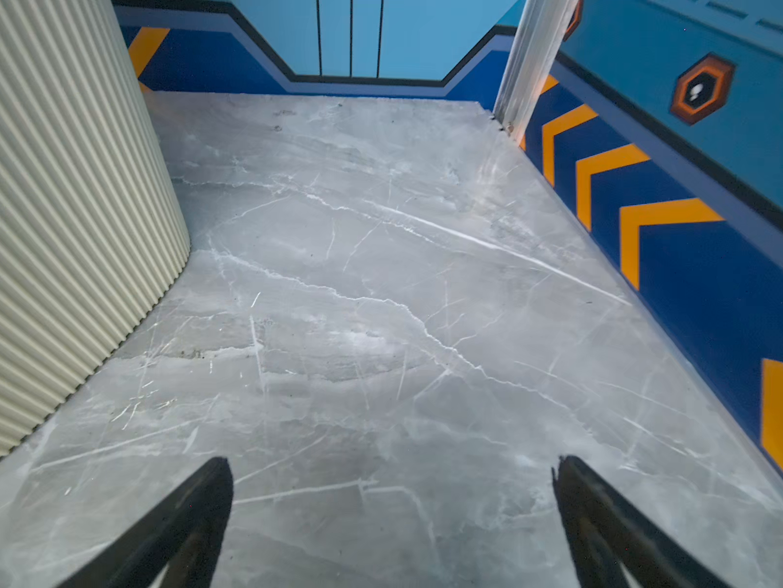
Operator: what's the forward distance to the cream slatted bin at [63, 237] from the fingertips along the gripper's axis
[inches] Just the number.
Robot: 2.9
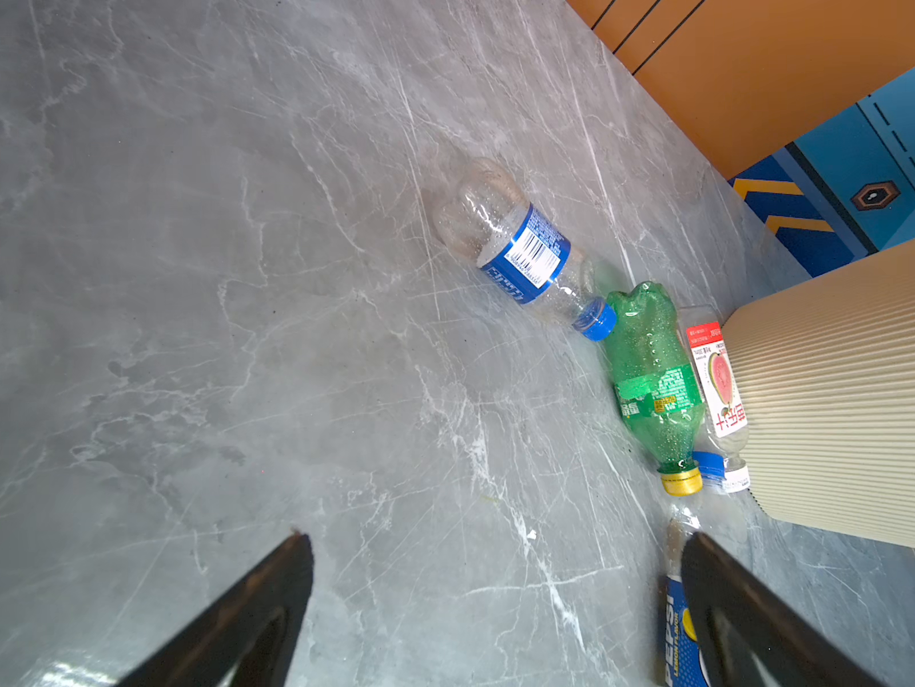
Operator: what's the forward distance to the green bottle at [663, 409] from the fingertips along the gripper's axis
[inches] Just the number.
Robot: 7.0
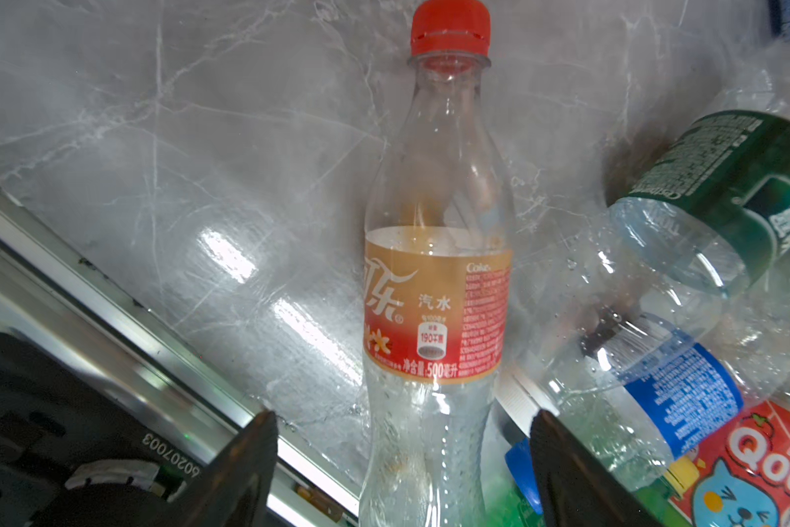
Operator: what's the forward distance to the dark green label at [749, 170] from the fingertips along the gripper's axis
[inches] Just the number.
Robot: 2.9
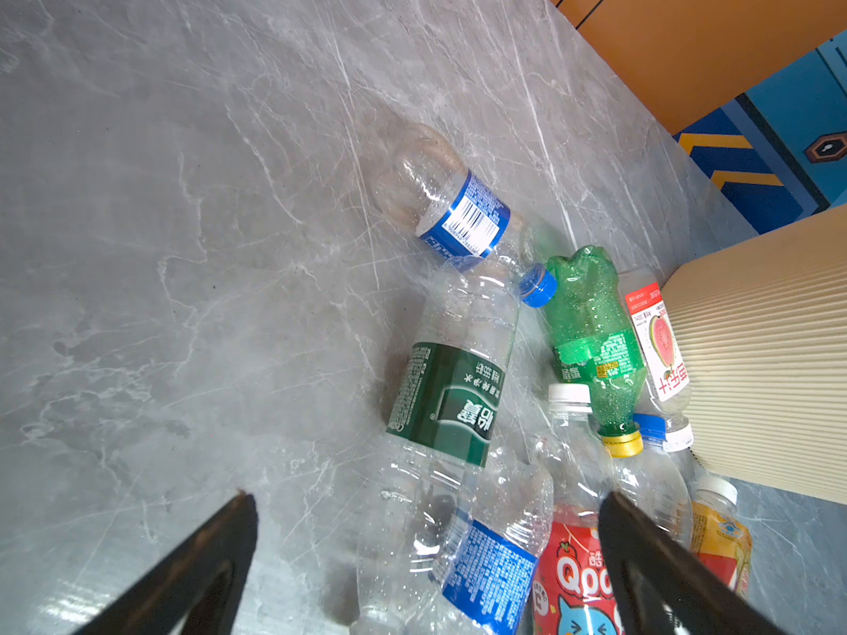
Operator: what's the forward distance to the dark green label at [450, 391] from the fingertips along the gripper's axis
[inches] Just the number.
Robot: 3.9
